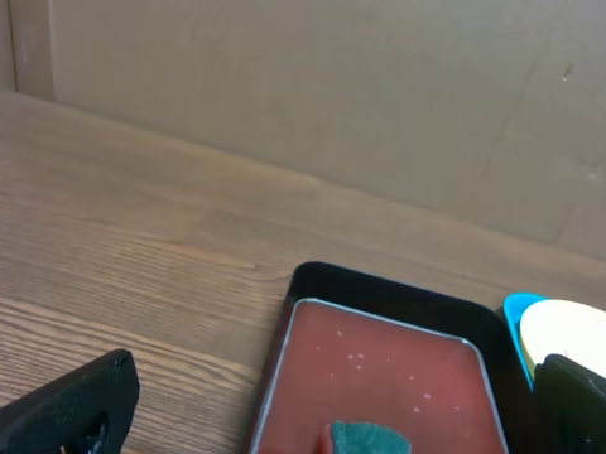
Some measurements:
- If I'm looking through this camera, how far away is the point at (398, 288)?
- It's about 352 mm away.
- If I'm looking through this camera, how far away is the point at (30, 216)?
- It's about 402 mm away.
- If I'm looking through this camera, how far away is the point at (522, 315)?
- It's about 403 mm away.
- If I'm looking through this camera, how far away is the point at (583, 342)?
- It's about 387 mm away.
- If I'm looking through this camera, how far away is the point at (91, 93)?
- It's about 647 mm away.
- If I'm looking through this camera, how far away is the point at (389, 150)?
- It's about 591 mm away.
